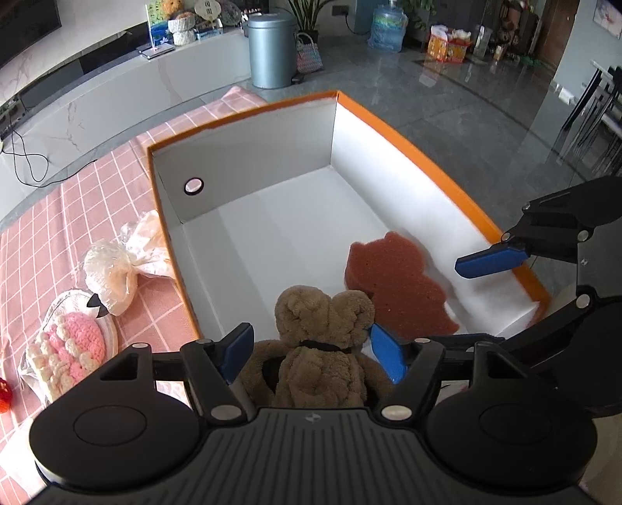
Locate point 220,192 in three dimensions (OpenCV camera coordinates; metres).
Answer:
(-0.103, -0.076, 0.305)

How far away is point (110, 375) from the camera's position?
6.6cm

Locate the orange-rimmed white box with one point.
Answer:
(428, 163)

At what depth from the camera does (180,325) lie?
246 millimetres

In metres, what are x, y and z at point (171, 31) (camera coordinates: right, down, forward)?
(-0.712, -1.156, 0.979)

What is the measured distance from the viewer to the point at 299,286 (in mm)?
217

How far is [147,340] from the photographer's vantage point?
0.236 m

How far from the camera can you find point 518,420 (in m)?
0.045

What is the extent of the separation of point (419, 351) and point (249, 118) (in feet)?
0.827

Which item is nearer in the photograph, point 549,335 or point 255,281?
point 549,335

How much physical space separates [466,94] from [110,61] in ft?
7.024

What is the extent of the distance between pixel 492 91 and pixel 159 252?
2.418 metres

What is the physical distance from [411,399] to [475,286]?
0.650 ft

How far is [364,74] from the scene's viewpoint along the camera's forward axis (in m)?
1.468

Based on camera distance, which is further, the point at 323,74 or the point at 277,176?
the point at 323,74

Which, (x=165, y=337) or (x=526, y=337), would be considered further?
(x=165, y=337)

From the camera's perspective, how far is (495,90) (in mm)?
1640

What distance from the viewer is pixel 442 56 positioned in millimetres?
1772
